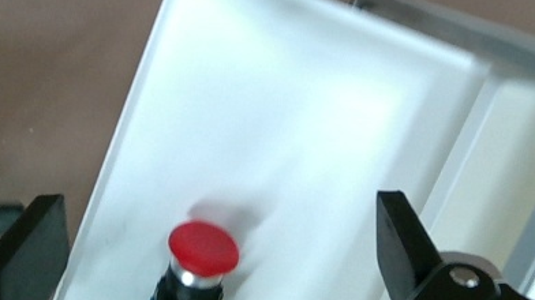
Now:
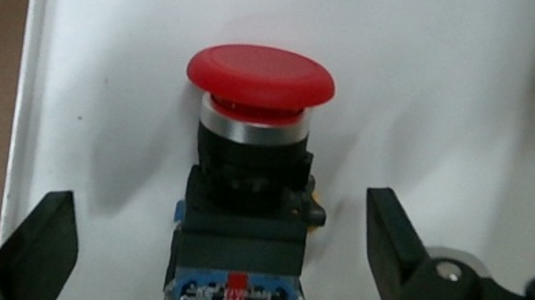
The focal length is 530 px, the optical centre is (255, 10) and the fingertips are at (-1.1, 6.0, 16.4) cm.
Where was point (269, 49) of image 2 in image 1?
[211, 228]
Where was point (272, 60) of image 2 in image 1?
[211, 237]
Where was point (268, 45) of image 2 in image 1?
[211, 223]
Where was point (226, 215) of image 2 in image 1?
out of view
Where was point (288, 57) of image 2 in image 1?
[220, 234]
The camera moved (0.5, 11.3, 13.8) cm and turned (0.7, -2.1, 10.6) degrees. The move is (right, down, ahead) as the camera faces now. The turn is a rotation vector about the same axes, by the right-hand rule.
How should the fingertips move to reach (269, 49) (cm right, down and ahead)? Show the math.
In image 1: (211, 228)
Lens distortion: small
Corrected for the turn = (211, 228) rotated by (-0.7, 2.1, -10.6) degrees = (272, 238)
Shift in y = 238 - 49 = 189 px
Pixels from centre = 238 - 10 = 228 px
Depth = (focal length * move down - pixels from centre * move ahead) / shift = (530 * 11.3 - 228 * 13.8) / 189 = (5989 - 3146.4) / 189 = 2842.6 / 189 = 15.0 cm
Right of the camera = (x - centre x) * depth / focal length = (269 - 255) * 15.0 / 530 = 0.4 cm
Down from the camera = (y - centre y) * depth / focal length = (49 - 10) * 15.0 / 530 = 1.1 cm
Offset = (right, down, depth) - fingertips = (0.4, 1.1, 15.0) - (-1.1, 6.0, 16.4) = (1.5, -4.9, -1.4) cm
Would the fingertips close on that exact spot? no
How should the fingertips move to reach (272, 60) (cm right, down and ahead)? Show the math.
In image 1: (211, 237)
Lens distortion: small
Corrected for the turn = (211, 237) rotated by (-0.7, 2.1, -10.6) degrees = (273, 247)
Shift in y = 247 - 60 = 187 px
Pixels from centre = 247 - 10 = 237 px
Depth = (focal length * move down - pixels from centre * move ahead) / shift = (530 * 11.3 - 237 * 13.8) / 187 = (5989 - 3270.6) / 187 = 2718.4 / 187 = 14.5 cm
Right of the camera = (x - centre x) * depth / focal length = (272 - 255) * 14.5 / 530 = 0.5 cm
Down from the camera = (y - centre y) * depth / focal length = (60 - 10) * 14.5 / 530 = 1.4 cm
Offset = (right, down, depth) - fingertips = (0.5, 1.4, 14.5) - (-1.1, 6.0, 16.4) = (1.6, -4.6, -1.9) cm
Would the fingertips close on that exact spot? no
